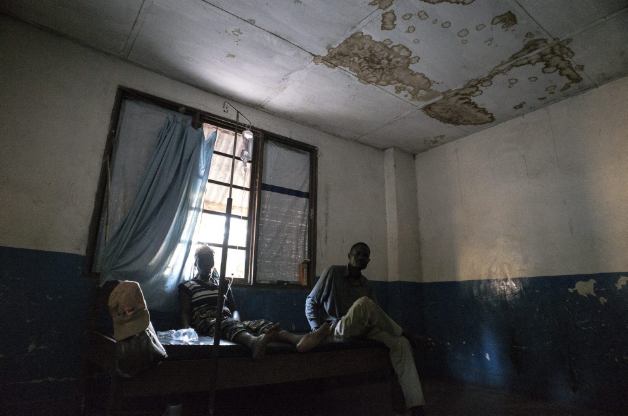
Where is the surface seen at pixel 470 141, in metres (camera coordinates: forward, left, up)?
(4.78, -2.09, 0.89)

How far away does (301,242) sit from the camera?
4.24m

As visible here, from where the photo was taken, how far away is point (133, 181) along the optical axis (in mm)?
3232

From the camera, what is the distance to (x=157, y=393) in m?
1.95

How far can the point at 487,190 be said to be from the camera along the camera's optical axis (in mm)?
4477

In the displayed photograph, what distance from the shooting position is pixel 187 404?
2934mm

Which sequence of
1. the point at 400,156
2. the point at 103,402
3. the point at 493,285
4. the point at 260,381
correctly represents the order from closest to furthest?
1. the point at 260,381
2. the point at 103,402
3. the point at 493,285
4. the point at 400,156

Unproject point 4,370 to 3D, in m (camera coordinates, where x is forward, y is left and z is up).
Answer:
(2.43, 2.10, -1.11)

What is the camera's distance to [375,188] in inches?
200

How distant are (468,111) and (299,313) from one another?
10.0ft

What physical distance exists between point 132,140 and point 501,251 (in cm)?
416

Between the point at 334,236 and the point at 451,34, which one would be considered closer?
the point at 451,34

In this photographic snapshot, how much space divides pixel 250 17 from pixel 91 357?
2.81 m

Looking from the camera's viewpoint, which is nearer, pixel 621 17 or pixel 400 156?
pixel 621 17

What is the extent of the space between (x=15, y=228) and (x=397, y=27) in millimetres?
3376

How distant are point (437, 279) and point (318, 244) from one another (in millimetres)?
1732

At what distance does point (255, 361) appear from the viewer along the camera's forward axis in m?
2.29

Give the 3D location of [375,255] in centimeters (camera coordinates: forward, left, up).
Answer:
(481, -83, -64)

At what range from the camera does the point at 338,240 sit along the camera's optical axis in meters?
4.52

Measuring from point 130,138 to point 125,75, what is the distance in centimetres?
62

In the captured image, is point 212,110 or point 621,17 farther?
point 212,110

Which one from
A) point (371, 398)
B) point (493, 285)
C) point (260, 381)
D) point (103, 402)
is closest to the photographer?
point (260, 381)

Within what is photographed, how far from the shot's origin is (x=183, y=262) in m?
3.25
